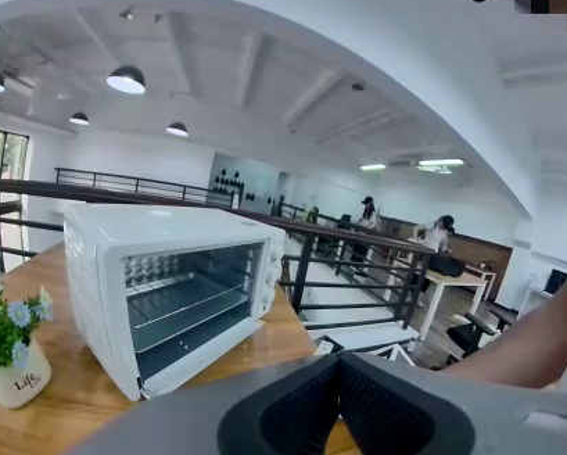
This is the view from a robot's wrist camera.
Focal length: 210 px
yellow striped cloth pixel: No yellow striped cloth visible
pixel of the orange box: Not in view
